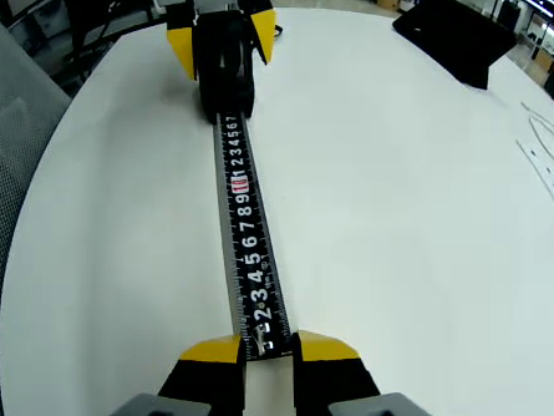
How far does the camera sit from the spot at pixel (162, 138), in meters? Just the number. -> 0.202
How far away does the spot at pixel (396, 238) sit from the point where this was shot, in meters? Just the number. -> 0.158
With the spot at pixel (36, 194) as zero, what's the depth of the spot at pixel (77, 45), in meters? Just the number. -> 0.523
Between the spot at pixel (173, 160) and the spot at pixel (91, 234), what's the distance, in meters? Just the number. -> 0.084
Does the spot at pixel (126, 278) appear deeper in the image than the spot at pixel (173, 160)? -> No
I'd like the distance from the camera to the spot at pixel (91, 234). I need it in meters. Just the number. -> 0.150
